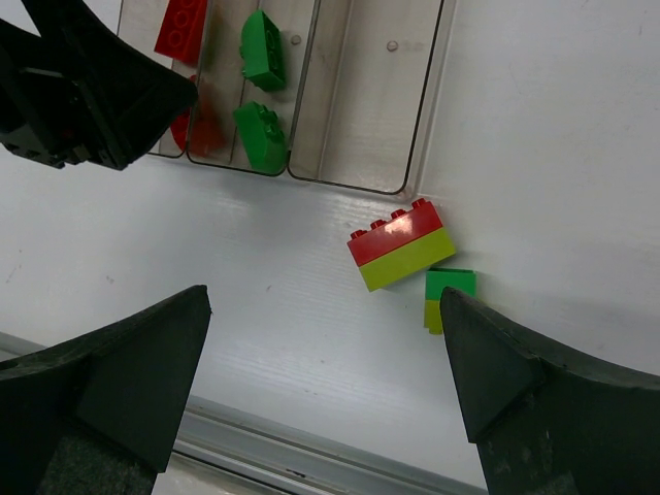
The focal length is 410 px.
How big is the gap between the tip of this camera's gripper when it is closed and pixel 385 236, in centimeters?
13.1

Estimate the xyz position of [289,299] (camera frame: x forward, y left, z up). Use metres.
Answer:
(0.326, 0.040, -0.044)

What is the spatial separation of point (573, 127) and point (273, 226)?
0.23m

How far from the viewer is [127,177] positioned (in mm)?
370

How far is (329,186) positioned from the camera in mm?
315

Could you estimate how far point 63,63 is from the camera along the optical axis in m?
0.18

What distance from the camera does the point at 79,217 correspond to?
0.39 metres

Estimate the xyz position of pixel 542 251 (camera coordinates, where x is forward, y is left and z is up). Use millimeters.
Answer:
(273, -138, -4)

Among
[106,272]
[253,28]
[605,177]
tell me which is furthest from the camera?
[106,272]

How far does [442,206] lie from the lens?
0.29 m

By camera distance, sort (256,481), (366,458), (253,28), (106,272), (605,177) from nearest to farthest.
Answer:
(605,177) → (253,28) → (366,458) → (256,481) → (106,272)

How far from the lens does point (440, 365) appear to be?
293 millimetres

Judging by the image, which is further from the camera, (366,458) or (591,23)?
(366,458)

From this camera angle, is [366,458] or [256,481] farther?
[256,481]

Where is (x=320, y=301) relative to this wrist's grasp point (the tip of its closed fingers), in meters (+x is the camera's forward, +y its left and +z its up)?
(0.169, 0.009, -0.026)

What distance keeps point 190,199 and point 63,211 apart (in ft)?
0.48

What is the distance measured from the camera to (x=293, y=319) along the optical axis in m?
0.33

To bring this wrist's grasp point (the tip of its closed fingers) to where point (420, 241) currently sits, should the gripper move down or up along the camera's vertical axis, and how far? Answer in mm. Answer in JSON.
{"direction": "up", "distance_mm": 21}

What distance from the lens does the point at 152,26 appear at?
0.36 meters

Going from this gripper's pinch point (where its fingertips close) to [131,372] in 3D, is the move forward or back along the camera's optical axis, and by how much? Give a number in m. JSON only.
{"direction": "back", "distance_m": 0.054}

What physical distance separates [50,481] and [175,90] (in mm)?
226

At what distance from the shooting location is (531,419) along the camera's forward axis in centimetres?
7.8

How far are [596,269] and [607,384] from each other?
24.0cm

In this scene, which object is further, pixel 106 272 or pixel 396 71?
pixel 106 272

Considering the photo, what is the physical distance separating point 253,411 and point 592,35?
1.226ft

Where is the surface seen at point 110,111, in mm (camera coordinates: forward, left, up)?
(199, 113, 66)

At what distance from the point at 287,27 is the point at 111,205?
8.88 inches
